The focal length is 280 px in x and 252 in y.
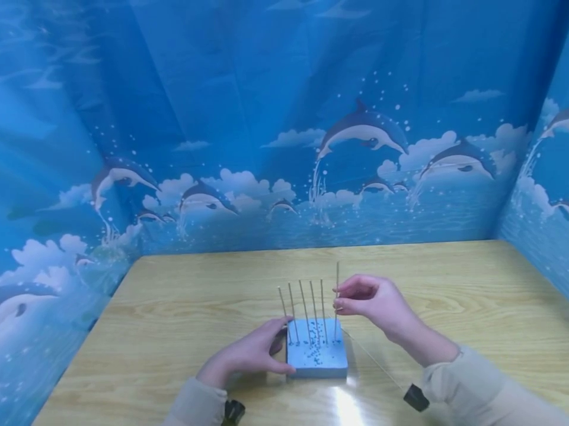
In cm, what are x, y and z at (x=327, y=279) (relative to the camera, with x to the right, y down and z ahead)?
(10.4, 17.8, 68.9)

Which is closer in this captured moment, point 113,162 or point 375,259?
point 113,162

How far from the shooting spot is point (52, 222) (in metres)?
0.519

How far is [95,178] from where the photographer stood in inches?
23.72

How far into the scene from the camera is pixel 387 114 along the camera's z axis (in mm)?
583

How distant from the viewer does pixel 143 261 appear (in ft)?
2.519

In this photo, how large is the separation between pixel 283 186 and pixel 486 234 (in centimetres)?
55.9

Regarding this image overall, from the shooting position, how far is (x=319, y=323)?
0.540 metres

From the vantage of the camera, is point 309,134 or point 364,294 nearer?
point 364,294

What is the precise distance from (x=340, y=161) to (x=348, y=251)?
27.7 cm

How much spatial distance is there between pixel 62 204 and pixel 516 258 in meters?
1.009

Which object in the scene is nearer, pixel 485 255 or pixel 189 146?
pixel 189 146

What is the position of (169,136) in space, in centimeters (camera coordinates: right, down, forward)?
(-25.2, -18.7, 60.8)

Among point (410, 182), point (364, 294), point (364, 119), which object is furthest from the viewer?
point (410, 182)

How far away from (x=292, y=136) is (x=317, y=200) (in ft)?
0.605

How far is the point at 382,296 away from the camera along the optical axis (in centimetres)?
40.4

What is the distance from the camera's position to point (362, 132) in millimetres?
598

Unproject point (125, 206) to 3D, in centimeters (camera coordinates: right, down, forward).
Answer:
(-39.9, -1.8, 68.8)

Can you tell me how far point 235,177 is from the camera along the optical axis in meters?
0.643

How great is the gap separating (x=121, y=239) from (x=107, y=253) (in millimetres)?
52

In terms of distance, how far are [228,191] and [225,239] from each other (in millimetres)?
170

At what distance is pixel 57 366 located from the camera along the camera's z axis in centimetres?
51.6

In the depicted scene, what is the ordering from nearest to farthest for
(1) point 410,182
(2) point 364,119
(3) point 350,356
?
(3) point 350,356 < (2) point 364,119 < (1) point 410,182
